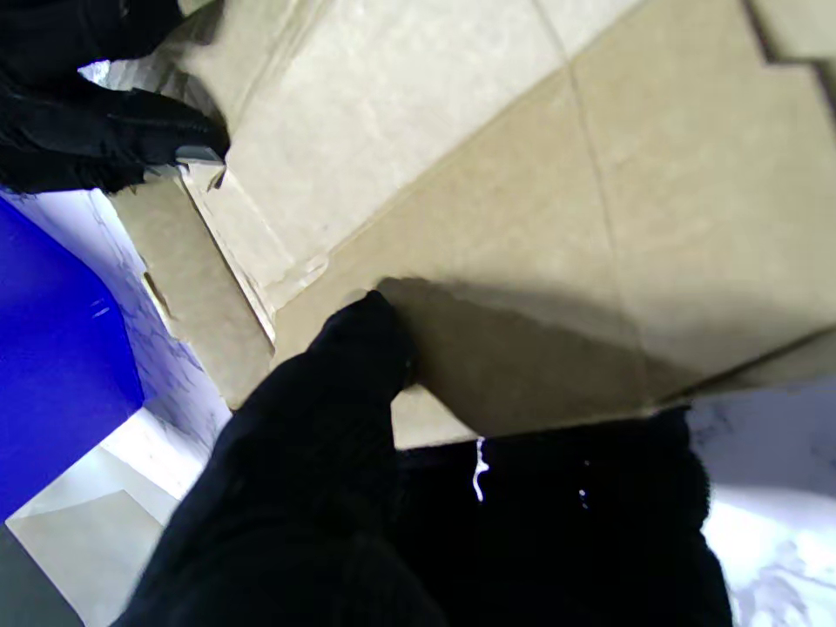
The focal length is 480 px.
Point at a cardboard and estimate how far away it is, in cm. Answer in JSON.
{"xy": [639, 220], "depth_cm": 8.3}
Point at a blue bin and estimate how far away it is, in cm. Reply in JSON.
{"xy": [4, 386], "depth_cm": 24.9}
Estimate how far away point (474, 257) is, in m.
0.109
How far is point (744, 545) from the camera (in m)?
0.134
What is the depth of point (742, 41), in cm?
7.1
